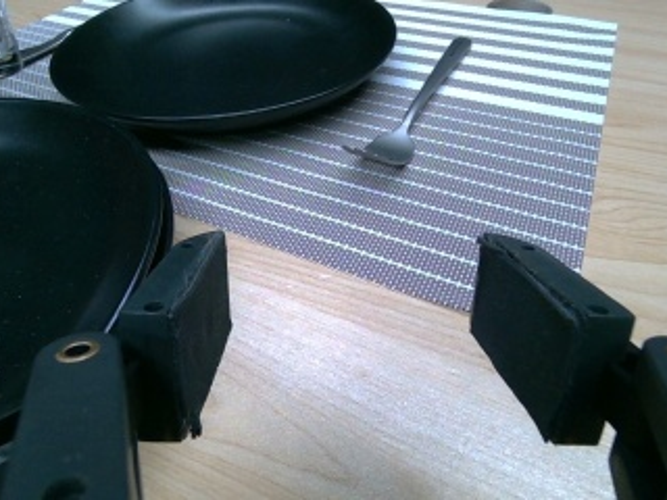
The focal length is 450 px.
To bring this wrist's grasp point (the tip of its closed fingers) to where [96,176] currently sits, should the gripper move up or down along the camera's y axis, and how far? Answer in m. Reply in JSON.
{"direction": "up", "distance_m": 0.038}

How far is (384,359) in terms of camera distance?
0.15 meters

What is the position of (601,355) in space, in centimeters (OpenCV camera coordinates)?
(4.2, 1.6, 7.2)

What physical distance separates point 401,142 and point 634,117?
132 millimetres

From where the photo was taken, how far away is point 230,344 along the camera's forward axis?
160 mm

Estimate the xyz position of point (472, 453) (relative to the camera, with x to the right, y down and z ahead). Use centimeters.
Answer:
(4.0, 5.9, 13.4)

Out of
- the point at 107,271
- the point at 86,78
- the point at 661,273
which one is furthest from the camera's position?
the point at 86,78

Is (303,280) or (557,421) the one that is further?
(303,280)

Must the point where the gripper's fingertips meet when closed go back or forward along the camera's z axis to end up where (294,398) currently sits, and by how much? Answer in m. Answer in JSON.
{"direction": "forward", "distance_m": 0.033}

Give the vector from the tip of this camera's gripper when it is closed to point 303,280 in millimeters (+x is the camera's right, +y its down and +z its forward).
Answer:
(-16, 5, 66)

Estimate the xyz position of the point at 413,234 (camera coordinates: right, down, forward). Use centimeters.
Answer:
(3.4, -0.7, 19.5)

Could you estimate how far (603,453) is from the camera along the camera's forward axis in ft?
0.44

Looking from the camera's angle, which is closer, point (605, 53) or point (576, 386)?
point (576, 386)

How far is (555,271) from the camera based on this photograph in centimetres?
8.4

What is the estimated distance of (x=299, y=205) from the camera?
209 millimetres

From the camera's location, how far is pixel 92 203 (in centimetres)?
17.9

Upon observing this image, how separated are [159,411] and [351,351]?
0.304 feet

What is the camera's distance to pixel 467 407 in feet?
0.47

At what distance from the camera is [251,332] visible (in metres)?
0.16

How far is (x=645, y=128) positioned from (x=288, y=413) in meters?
0.24

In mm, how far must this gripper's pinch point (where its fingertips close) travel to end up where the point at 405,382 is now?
56

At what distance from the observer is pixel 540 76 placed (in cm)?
28.7

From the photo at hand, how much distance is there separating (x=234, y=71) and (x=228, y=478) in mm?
240

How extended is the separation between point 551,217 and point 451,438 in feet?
0.37

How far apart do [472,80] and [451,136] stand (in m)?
0.07

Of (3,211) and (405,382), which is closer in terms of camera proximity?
(405,382)

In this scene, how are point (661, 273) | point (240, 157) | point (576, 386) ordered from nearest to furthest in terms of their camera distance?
point (576, 386), point (661, 273), point (240, 157)
